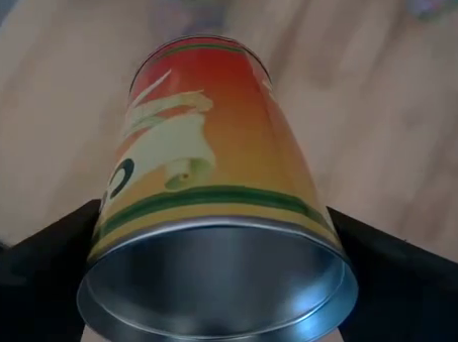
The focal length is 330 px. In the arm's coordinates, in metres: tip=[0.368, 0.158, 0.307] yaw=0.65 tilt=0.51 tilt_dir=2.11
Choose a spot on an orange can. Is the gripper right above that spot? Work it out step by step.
Orange can: pixel (218, 262)
Going straight down, the gripper lands at: (212, 220)
Error right in the picture ≈ 0.001 m
Error up in the picture ≈ -0.013 m
Picture right, in the arm's axes = (cos(yaw), sin(yaw)) = (cos(0.65), sin(0.65)) = (0.796, 0.605)
Picture up, in the arm's axes = (-sin(yaw), cos(yaw)) = (-0.605, 0.796)
Move = error right × picture right + error up × picture up = 0.001 × (0.796, 0.605) + (-0.013) × (-0.605, 0.796) = (0.009, -0.010) m
Goal = tip + move = (0.368, 0.158) + (0.009, -0.010) = (0.377, 0.148) m
Distance to move = √(0.009² + (-0.010)²) = 0.013 m
Lined up (within 0.02 m)? 0.013 < 0.02, so yes
